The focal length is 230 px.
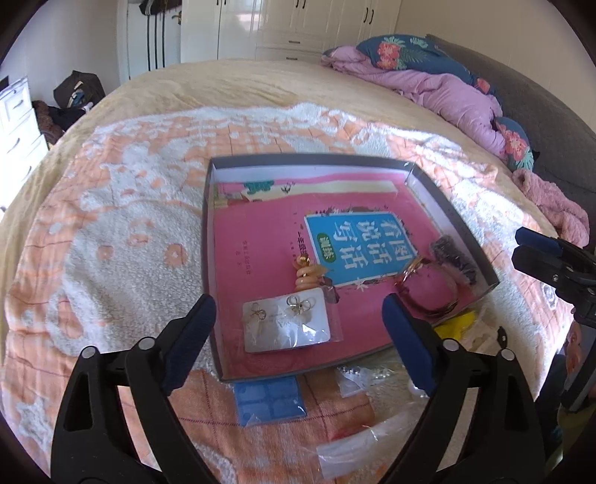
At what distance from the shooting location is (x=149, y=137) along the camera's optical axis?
13.05 inches

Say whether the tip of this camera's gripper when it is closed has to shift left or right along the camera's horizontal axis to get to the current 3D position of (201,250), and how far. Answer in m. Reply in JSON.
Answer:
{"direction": "left", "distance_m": 0.072}

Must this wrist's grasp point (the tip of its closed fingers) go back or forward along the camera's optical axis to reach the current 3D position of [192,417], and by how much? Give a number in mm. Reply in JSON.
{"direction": "back", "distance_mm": 21}

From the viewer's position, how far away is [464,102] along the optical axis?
0.721 metres

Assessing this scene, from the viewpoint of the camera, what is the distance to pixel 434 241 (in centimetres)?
24.3

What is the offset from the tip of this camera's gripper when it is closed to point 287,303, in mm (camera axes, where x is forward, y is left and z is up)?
(29, 7, -12)

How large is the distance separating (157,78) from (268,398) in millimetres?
1191

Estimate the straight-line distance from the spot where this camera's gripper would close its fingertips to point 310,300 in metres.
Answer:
0.030

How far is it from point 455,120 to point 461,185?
30.82 inches

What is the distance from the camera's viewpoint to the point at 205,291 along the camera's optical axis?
0.477 ft

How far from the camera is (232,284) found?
0.615ft

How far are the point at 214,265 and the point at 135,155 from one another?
265mm

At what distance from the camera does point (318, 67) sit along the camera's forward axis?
1157 millimetres

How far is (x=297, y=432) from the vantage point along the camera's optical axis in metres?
0.117

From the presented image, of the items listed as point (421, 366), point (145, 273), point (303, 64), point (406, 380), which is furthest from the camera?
point (303, 64)

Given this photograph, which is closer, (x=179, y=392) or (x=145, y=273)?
(x=179, y=392)

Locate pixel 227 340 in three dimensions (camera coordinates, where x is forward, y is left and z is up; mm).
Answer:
(156, 53, -77)

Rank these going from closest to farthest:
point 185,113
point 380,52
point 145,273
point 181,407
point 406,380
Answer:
point 181,407 < point 406,380 < point 145,273 < point 185,113 < point 380,52

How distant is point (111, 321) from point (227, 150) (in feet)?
0.919

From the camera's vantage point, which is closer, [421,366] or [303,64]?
[421,366]

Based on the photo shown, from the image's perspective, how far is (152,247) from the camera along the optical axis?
0.195m

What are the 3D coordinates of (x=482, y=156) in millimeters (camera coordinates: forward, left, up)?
(624, -707, 310)

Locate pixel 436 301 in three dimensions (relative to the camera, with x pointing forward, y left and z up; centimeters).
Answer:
(20.5, -14.6, -6.8)

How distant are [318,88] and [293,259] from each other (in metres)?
0.738

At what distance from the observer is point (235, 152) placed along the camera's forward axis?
0.320 metres

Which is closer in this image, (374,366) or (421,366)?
(421,366)

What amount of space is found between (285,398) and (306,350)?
0.048 meters
